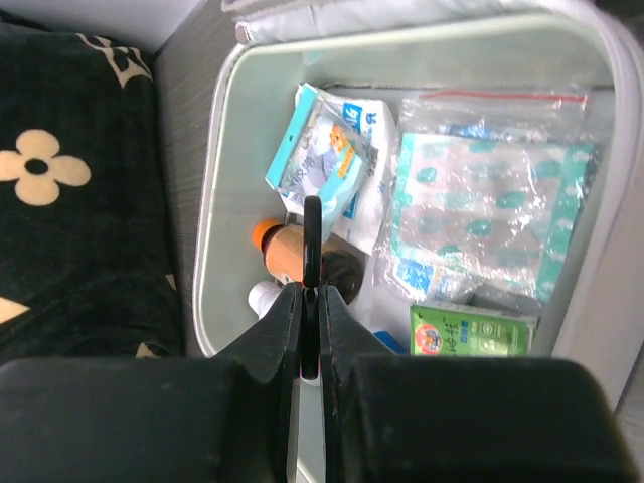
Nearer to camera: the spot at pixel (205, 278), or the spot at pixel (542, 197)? spot at pixel (542, 197)
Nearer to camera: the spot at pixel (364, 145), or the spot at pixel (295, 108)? spot at pixel (364, 145)
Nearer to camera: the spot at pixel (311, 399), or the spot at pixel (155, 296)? spot at pixel (311, 399)
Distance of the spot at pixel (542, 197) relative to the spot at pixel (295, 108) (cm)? 20.0
